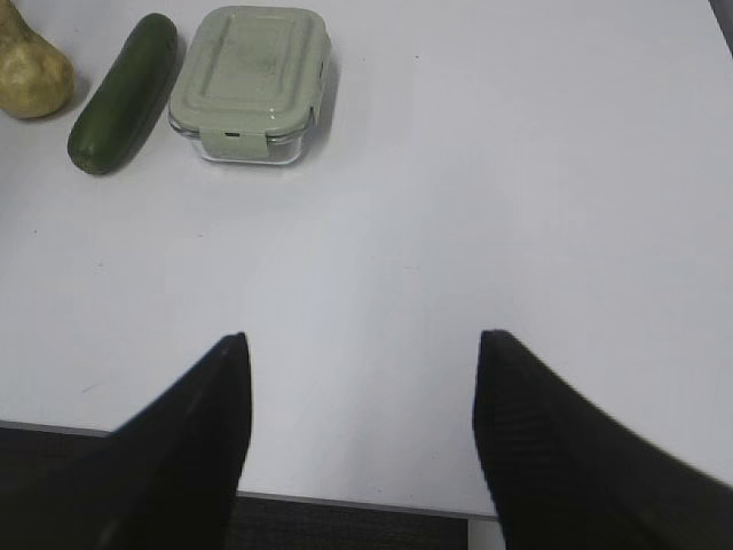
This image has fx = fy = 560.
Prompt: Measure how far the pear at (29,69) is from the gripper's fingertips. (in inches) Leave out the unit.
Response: 17.1

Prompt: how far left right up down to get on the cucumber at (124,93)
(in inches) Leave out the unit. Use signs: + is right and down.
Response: (-6.8, -0.3)

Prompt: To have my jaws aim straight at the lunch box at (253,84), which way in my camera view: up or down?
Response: up

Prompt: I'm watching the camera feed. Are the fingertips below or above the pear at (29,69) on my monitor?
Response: below

